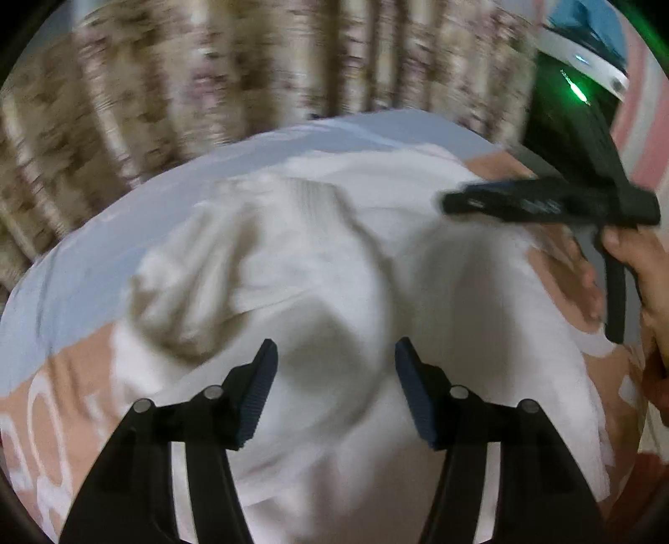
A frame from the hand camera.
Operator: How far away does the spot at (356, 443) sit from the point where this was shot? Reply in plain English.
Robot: Roughly 127 millimeters.
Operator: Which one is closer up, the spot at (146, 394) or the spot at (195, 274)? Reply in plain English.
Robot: Closer: the spot at (146, 394)
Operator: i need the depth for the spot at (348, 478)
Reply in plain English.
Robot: Approximately 114 millimeters.
